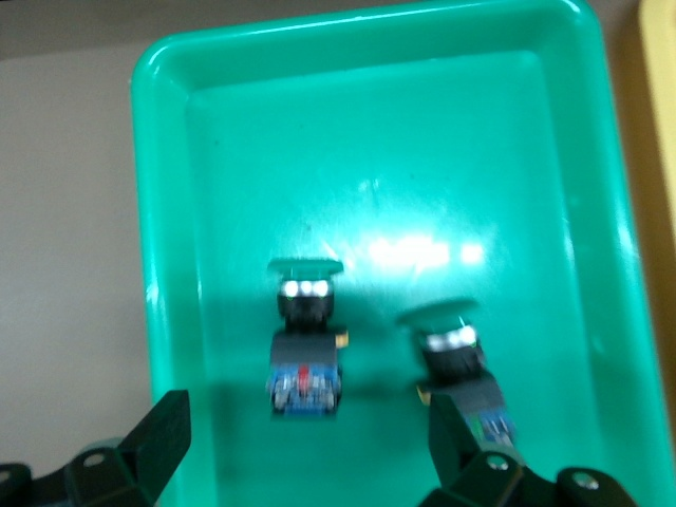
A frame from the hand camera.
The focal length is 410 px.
[request] In the tool frame, what is the left/right and up/down move toward the green tray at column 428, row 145?
[reply] The gripper is lined up with the green tray once it moves 2.5 in to the right and 4.5 in up.
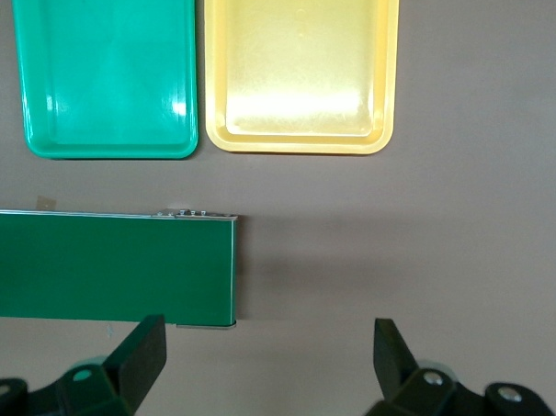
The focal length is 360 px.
[request] In the tool frame, what is the left/right and up/down move toward the yellow tray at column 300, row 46?
[reply] The gripper is lined up with the yellow tray once it moves 0.8 in to the right and 9.3 in up.
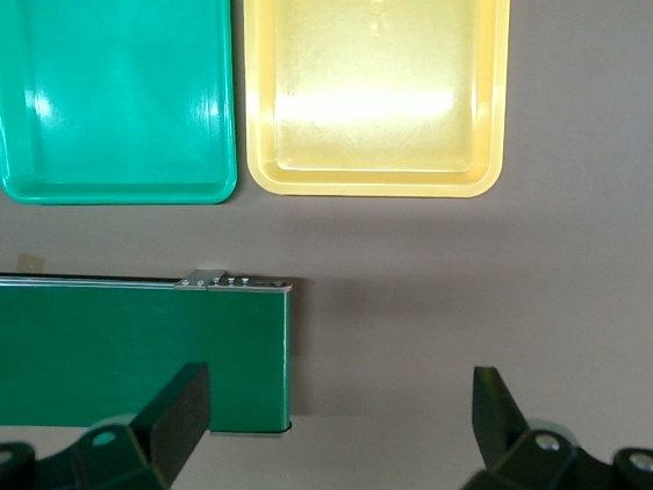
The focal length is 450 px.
[request] In the tool frame, what is the left/right and up/down move toward the yellow tray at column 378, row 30?
[reply] The gripper is lined up with the yellow tray once it moves 0.7 in to the right and 8.5 in up.
